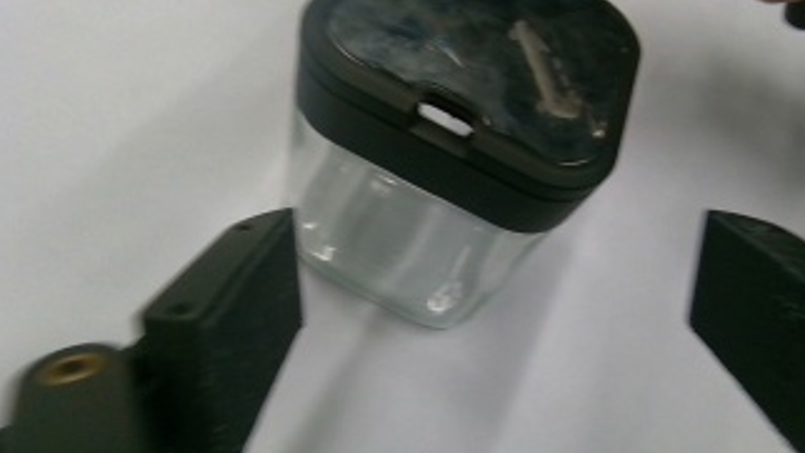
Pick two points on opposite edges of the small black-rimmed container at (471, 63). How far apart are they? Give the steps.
Real size ≈ 6.6 cm
Edge pixels: (300, 54), (583, 199)
Apparent size = sqrt((583 - 300)^2 + (199 - 54)^2) = 318 px
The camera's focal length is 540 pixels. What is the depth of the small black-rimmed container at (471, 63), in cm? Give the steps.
Depth = focal length * real size / apparent size = 540 * 6.6 / 318 = 11.2 cm
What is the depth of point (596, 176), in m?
0.12
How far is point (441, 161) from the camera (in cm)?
11.2
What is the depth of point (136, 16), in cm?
20.9
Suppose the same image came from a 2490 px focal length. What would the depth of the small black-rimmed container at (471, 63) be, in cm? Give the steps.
Depth = focal length * real size / apparent size = 2490 * 6.6 / 318 = 51.7 cm
